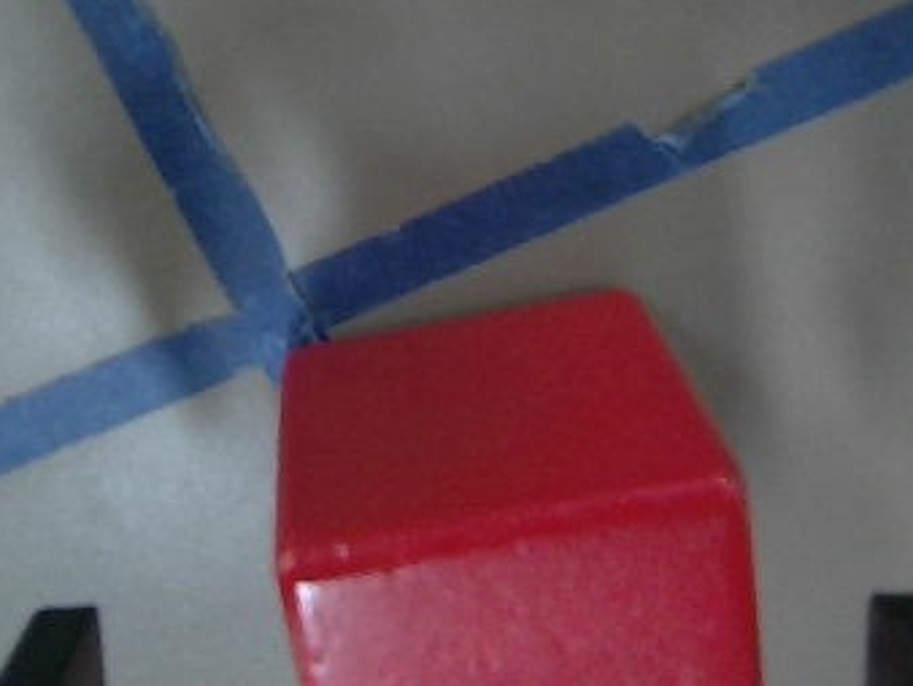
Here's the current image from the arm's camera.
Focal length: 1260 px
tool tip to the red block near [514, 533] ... 40 millimeters.
